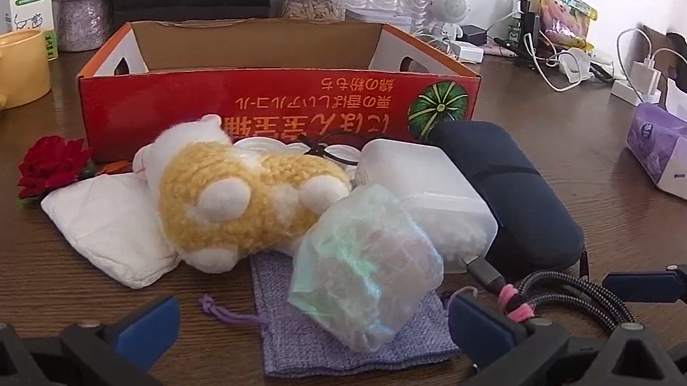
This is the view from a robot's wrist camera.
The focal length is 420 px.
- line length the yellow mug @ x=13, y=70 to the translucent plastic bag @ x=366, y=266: 44.4 cm
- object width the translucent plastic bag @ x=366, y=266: 5.4 cm
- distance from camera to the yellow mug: 36.8 cm
